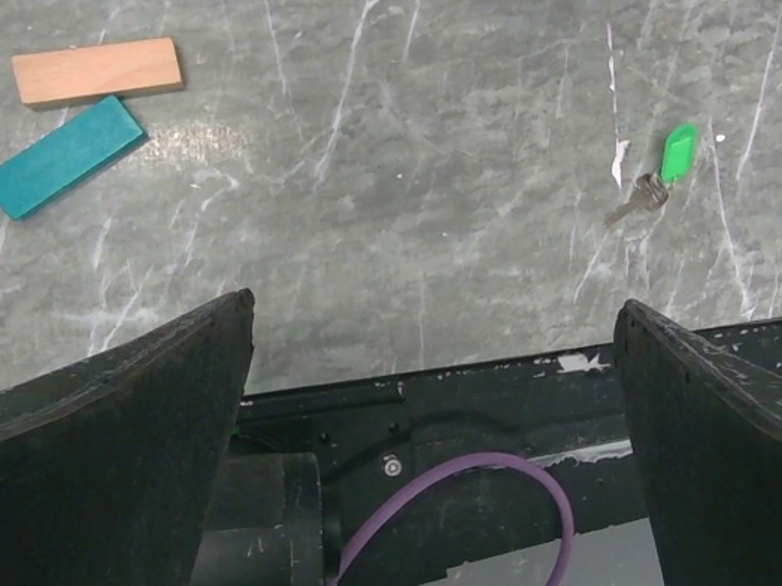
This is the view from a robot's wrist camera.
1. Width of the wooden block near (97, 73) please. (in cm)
about 2.5 centimetres
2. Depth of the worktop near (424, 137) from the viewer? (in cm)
about 39.1 centimetres
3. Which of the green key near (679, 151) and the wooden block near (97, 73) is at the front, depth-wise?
the wooden block
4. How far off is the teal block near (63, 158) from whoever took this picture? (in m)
about 0.322 metres
